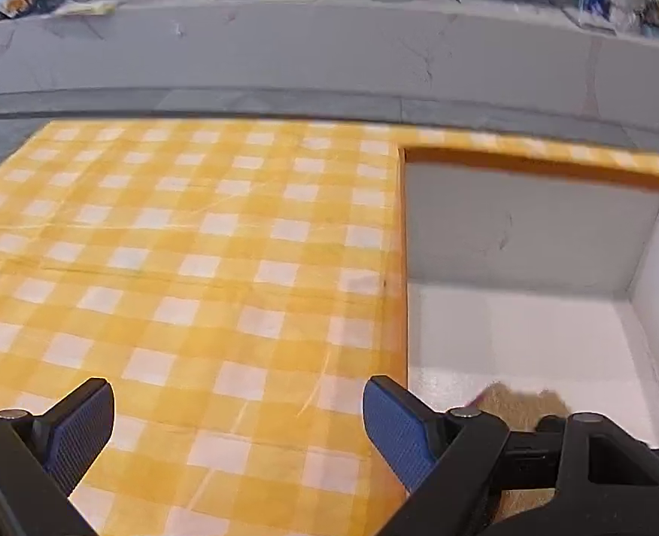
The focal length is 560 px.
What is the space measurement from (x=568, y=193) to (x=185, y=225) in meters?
0.309

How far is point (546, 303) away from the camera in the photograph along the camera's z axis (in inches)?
15.62

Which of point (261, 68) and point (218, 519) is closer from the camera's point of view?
point (218, 519)

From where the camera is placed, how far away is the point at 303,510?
278mm

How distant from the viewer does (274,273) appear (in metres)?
0.424

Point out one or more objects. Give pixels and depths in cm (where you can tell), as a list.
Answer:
- marble TV bench (311, 45): 161.3 cm
- yellow checked tablecloth (159, 278): 41.6 cm
- sponge (518, 402)
- box (536, 224): 37.7 cm

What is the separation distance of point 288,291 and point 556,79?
1512 millimetres

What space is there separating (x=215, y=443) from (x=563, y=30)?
1628 millimetres

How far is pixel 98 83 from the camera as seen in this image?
1738 mm

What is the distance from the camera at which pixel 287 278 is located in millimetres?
418

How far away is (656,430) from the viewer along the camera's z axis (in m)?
0.309

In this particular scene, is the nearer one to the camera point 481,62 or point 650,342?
point 650,342

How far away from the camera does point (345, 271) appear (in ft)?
1.398

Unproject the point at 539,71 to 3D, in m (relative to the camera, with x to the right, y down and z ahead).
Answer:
(0.664, -0.587, 1.575)

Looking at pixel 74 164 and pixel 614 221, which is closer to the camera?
pixel 614 221

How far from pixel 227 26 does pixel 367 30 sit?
428 millimetres

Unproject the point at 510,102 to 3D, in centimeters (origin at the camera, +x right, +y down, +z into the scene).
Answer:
(57.9, -50.6, 164.6)

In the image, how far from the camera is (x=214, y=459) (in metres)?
0.299
